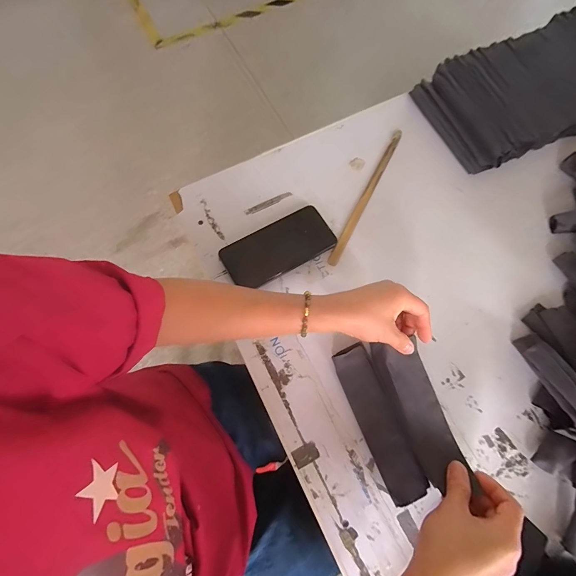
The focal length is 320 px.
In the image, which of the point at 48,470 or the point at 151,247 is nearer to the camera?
the point at 48,470

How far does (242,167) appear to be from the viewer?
0.526 meters

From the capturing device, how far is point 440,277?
1.552 feet

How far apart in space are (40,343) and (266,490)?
1.367 feet

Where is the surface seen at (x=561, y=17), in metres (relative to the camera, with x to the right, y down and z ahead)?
(0.482, -0.477, 0.567)

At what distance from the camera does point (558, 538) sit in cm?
38.0

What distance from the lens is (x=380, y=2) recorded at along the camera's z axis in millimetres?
1909

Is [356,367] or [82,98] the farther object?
[82,98]

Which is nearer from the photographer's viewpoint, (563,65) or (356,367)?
(356,367)

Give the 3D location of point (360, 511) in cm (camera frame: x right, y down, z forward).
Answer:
(8.8, 27.1, 39.1)

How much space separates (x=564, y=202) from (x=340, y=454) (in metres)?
0.515

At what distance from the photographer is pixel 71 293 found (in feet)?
0.838

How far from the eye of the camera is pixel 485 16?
6.732ft

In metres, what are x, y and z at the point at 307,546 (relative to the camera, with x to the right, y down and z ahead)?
(0.026, 0.346, 0.431)

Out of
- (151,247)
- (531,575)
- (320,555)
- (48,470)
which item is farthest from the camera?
(151,247)

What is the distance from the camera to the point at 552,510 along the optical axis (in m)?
0.390

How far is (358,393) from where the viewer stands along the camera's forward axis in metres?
0.421

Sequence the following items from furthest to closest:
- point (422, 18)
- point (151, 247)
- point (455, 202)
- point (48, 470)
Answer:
point (422, 18) → point (151, 247) → point (455, 202) → point (48, 470)

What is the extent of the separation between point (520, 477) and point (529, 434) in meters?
0.053

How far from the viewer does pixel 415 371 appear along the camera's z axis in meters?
0.397

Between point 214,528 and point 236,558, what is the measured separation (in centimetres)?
5.7

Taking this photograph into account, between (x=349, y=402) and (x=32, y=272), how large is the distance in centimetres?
36.4

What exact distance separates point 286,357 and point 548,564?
1.210 ft
